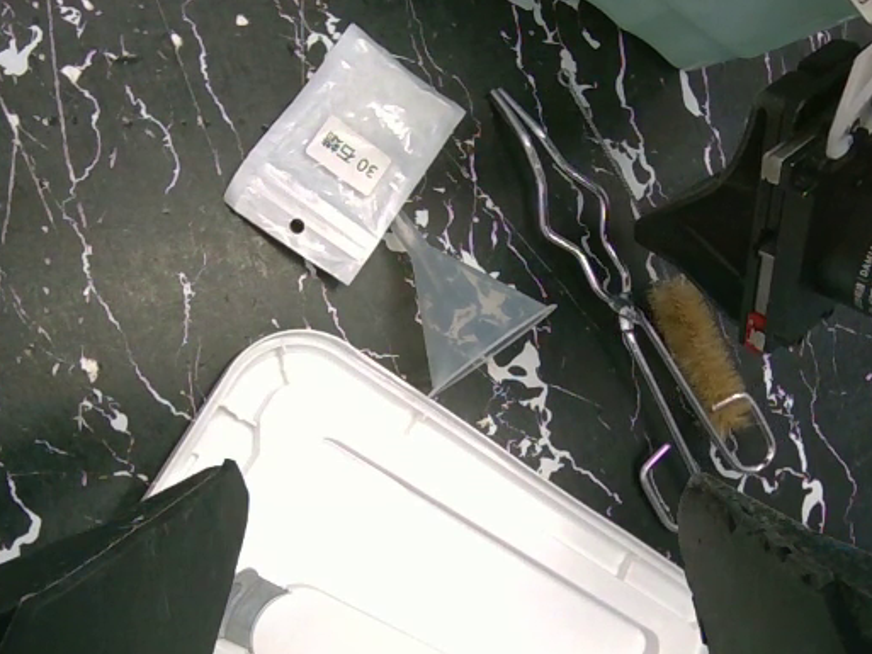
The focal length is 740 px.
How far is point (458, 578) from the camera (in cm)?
32.7
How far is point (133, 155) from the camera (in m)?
0.270
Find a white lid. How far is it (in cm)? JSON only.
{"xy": [441, 608], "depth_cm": 32.4}
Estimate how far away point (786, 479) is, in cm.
42.1
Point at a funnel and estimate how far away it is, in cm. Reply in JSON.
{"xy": [468, 303], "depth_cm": 32.4}
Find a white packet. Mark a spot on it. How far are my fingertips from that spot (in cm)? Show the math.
Where the fingertips would meet: pixel (456, 482), depth ≈ 14.9 cm
White packet: pixel (347, 150), depth ≈ 29.2 cm
Ahead = object depth - fingertip depth = 29.2 - 14.9 = 14.3 cm
Right of the fingertips ≈ -4.6 cm
Down from the fingertips ≈ -11.5 cm
Total distance = √(ahead² + right² + down²) = √(14.3² + (-4.6)² + (-11.5)²) = 18.9 cm
